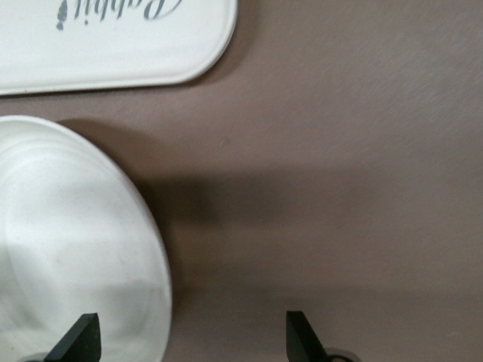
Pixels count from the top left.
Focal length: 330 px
claw alignment to the plate @ [48, 224]: Left 10.3 centimeters; up 3.6 centimeters.
TCP to the plate @ [48, 224] along tool axis: 6.6 centimeters.
